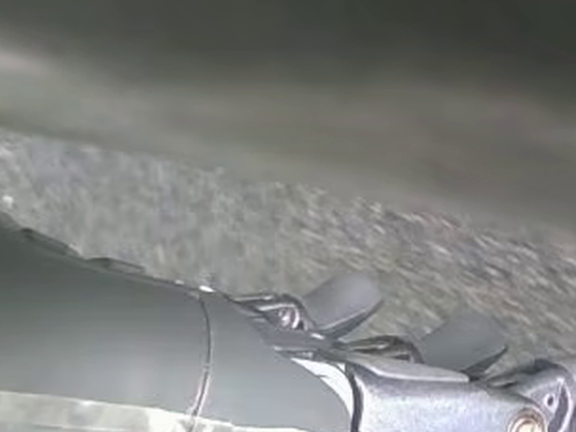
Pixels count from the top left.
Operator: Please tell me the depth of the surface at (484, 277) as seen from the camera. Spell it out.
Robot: Sixty-nine centimetres.
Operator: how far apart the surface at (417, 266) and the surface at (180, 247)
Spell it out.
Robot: Thirty centimetres.
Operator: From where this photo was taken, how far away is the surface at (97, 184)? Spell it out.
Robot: One hundred one centimetres.
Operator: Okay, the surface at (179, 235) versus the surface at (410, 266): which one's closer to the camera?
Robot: The surface at (410, 266).
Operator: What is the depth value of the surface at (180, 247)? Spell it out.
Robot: Ninety-three centimetres.
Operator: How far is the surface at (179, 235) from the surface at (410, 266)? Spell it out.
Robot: Thirty centimetres.
